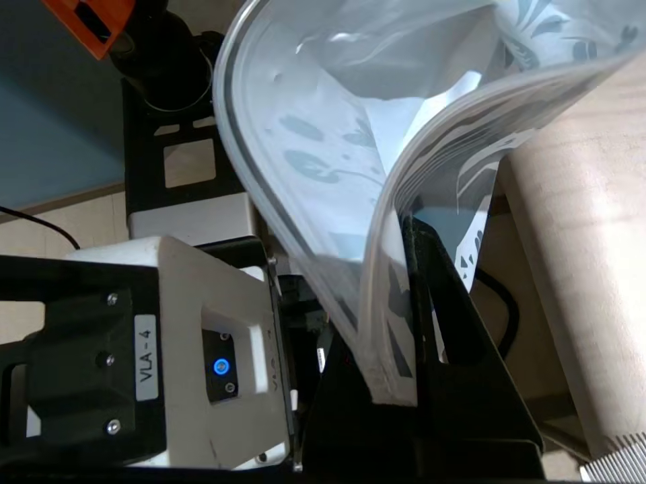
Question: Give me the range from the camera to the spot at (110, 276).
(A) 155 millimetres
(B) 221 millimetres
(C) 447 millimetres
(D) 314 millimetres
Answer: B

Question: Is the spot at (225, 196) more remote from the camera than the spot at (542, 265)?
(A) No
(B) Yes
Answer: B

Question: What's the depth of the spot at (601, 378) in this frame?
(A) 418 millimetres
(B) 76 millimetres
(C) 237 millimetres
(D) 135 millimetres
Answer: C

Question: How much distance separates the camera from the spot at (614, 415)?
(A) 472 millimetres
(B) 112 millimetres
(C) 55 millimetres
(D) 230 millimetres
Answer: D

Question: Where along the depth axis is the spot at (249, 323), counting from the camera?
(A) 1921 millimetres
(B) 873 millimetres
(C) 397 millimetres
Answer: C

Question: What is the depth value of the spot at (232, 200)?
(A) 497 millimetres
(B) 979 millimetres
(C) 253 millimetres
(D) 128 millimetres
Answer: A

